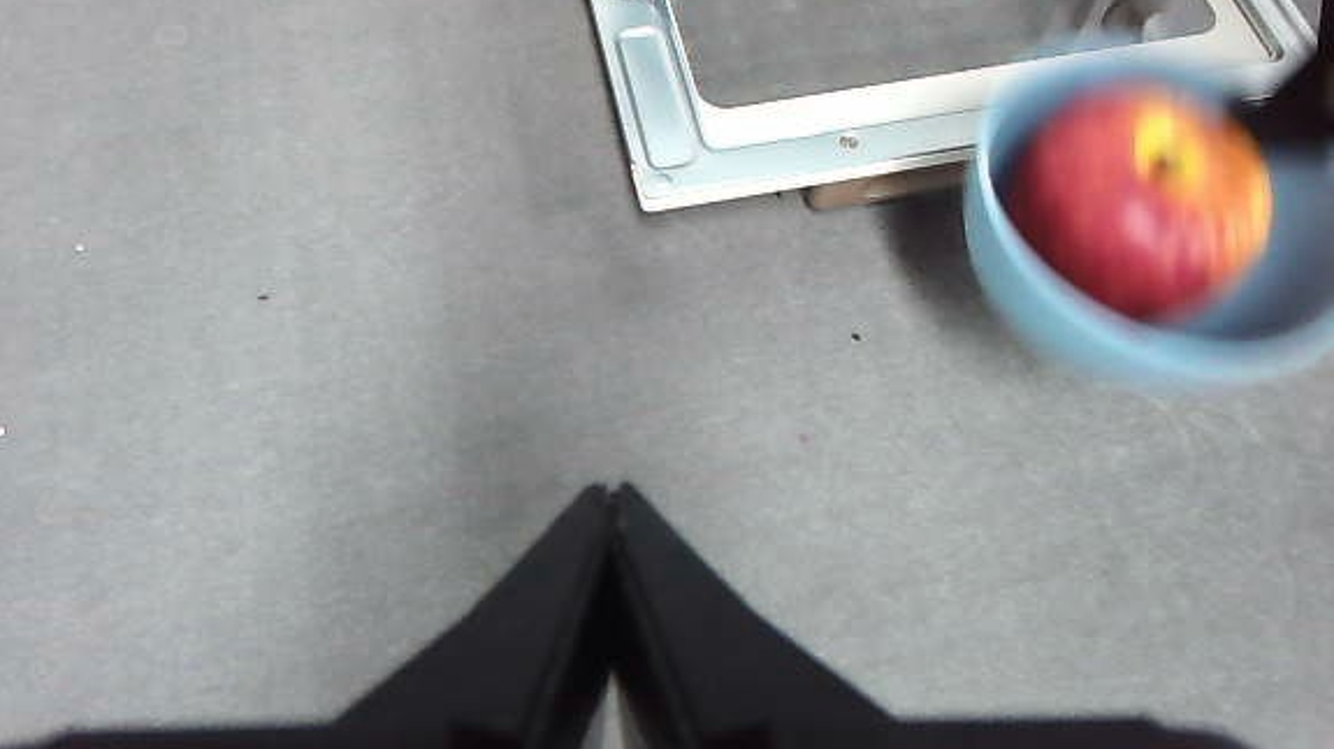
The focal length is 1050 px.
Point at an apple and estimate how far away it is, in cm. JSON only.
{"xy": [1140, 193], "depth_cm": 32.8}
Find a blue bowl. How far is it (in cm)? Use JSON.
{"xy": [1270, 328], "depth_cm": 33.1}
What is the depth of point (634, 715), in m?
0.106
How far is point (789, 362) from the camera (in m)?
0.410
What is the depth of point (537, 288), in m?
0.425
